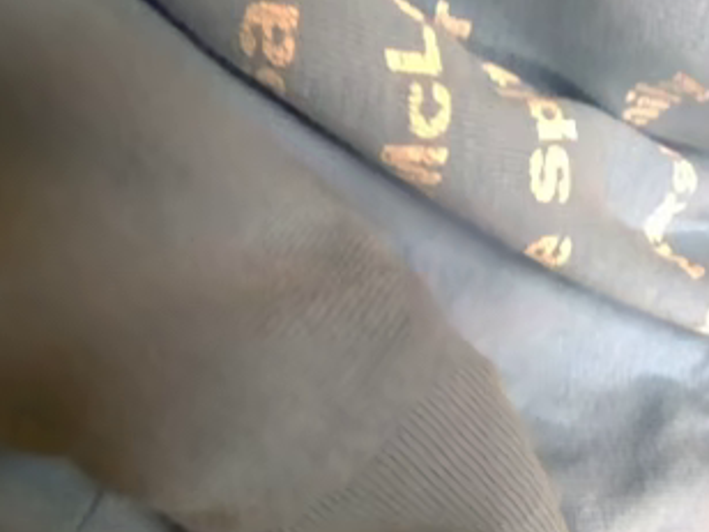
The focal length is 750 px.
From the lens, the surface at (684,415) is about 14.3 centimeters away.
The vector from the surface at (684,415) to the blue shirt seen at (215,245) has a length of 10.1 centimeters.
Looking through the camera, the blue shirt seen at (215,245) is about 8.3 centimeters away.
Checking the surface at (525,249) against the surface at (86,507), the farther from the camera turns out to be the surface at (525,249).
